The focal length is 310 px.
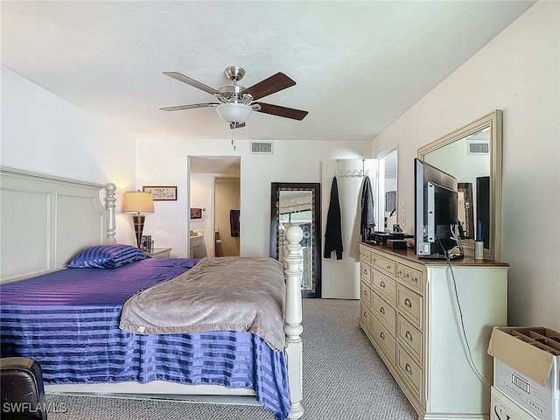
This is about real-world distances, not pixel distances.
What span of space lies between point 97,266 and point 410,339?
2794 millimetres

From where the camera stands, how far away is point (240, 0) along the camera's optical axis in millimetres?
1602

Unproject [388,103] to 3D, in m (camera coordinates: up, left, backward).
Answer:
(1.07, -1.08, -3.11)

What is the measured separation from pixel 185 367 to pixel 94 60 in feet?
7.17

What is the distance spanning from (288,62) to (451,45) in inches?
42.6

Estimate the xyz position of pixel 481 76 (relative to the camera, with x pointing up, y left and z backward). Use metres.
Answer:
(0.89, -1.34, -2.06)

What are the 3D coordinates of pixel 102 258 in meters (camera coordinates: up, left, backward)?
(-0.47, 1.71, -2.99)

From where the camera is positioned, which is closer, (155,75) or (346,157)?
(155,75)

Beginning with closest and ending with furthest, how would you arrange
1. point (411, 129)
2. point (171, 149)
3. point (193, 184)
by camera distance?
point (411, 129)
point (171, 149)
point (193, 184)

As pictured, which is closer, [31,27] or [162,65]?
[31,27]

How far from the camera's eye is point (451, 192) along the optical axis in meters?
2.21

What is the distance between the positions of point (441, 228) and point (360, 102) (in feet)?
5.37

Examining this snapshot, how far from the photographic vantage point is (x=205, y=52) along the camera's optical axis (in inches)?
82.7

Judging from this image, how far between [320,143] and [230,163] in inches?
64.8

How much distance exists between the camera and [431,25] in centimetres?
180

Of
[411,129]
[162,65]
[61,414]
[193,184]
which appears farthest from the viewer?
[193,184]

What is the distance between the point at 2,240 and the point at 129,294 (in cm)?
123

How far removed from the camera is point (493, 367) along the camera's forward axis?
67.6 inches

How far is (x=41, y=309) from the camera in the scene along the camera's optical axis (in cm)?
181

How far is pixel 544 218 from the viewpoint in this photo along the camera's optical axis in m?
1.58

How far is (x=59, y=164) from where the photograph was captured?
2969 mm

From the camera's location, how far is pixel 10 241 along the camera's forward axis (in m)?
2.40

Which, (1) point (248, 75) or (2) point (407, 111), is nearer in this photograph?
(1) point (248, 75)
